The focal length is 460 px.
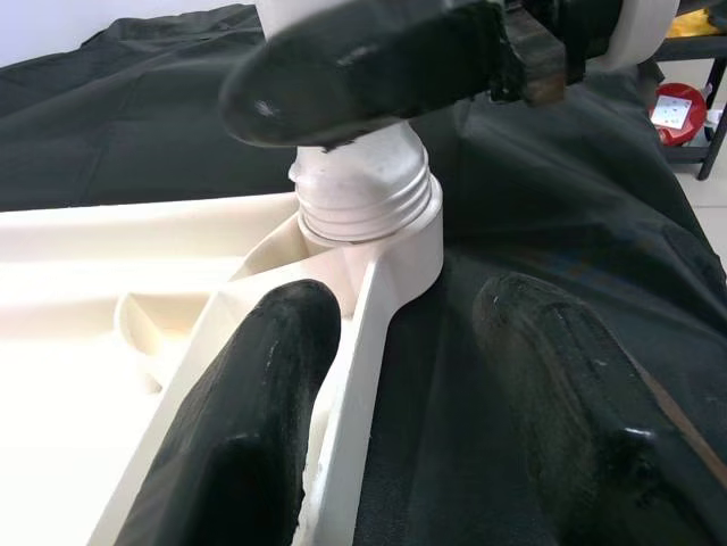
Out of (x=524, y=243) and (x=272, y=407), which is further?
(x=524, y=243)

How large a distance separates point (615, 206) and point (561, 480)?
0.663ft

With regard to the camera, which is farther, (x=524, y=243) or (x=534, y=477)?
(x=524, y=243)

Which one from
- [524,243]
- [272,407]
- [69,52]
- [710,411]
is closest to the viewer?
[272,407]

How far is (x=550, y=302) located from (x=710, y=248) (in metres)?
0.182

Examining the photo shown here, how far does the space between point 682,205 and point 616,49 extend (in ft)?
0.485

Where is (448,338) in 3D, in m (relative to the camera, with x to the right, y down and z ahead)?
(0.036, 0.028, 0.199)

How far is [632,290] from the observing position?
0.205m

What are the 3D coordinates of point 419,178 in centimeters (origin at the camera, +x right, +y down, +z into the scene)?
(2.1, -3.6, 17.4)

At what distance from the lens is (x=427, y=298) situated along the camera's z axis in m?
0.214

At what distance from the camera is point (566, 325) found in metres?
0.069

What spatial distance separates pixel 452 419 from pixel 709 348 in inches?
4.27

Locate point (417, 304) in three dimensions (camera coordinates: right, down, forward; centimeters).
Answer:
(2.4, 1.4, 21.3)

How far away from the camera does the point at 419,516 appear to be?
0.149m

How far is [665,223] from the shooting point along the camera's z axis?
21.8 centimetres

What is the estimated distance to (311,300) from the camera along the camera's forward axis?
88mm

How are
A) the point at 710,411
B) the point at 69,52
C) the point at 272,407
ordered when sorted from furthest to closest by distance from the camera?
the point at 69,52, the point at 710,411, the point at 272,407

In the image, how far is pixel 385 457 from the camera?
166 mm

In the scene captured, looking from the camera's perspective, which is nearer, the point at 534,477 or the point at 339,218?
the point at 534,477

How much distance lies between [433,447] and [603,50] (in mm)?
135

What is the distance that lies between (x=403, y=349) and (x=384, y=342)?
12 mm

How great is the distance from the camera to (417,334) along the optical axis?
20.2 centimetres

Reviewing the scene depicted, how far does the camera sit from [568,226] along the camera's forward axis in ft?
0.748
